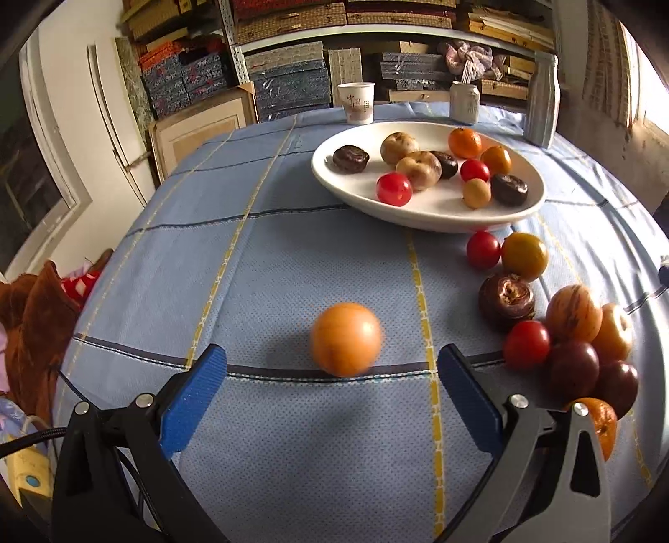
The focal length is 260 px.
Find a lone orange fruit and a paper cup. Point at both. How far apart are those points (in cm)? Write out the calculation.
Lone orange fruit: pixel (346, 345), depth ≈ 12.1 cm
Paper cup: pixel (356, 102), depth ≈ 40.2 cm
Difference in the image plane ≈ 35.9 cm
Depth difference = 40.2 − 12.1 = 28.1 cm
Straight-line distance = √(difference in the image plane² + depth difference²) = √(35.9² + 28.1²) = 45.6 cm
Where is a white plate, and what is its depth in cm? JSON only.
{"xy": [435, 215], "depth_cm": 15.9}
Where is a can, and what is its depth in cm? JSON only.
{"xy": [463, 102], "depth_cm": 37.8}
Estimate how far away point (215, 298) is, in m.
0.188
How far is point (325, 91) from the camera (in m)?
1.066
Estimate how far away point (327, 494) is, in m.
0.093
